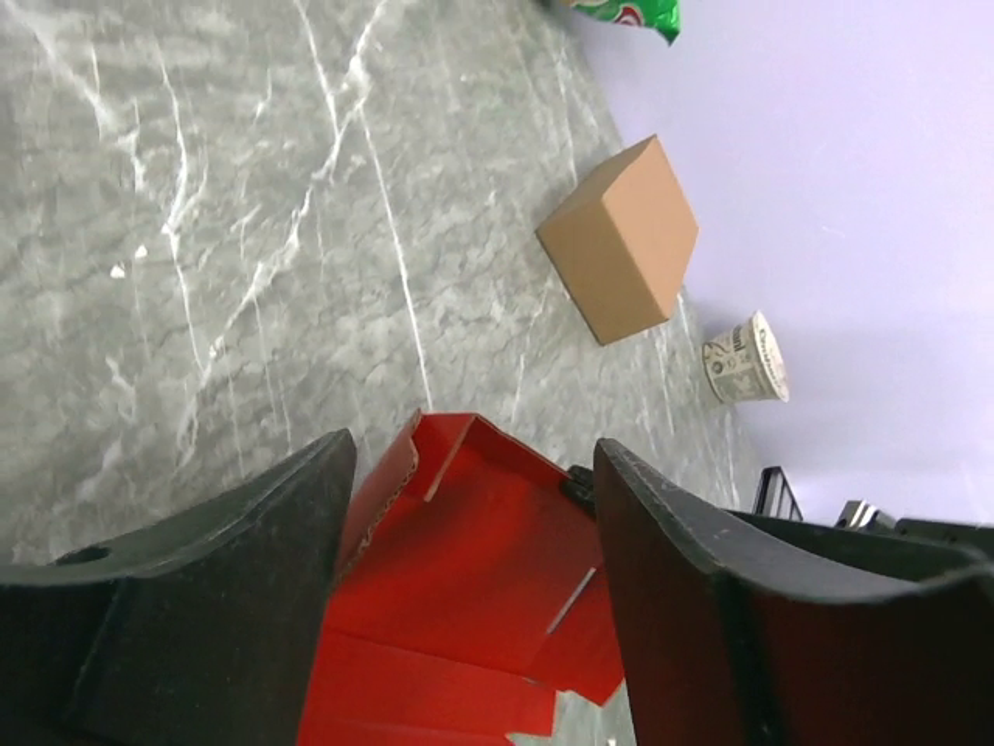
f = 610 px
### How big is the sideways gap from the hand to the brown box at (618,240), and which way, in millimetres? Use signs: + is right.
80

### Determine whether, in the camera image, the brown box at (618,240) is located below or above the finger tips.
above

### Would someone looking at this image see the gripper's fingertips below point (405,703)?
no

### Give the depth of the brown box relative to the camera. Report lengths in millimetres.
377

